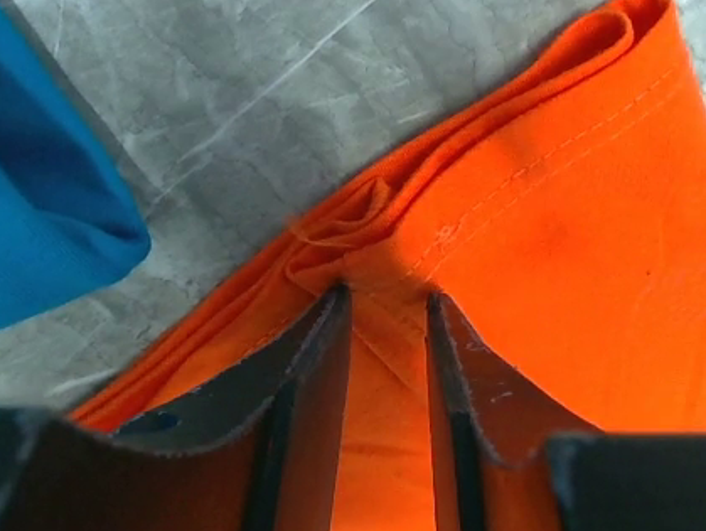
The estimated depth of the surface at 696,142 from the camera is 16.2 centimeters.
From the viewpoint of this photo, the orange shirt at 619,241 is 16.9 centimeters away.
Between the surface at 100,275 and the surface at 213,257, the more distant from the lens is the surface at 213,257.
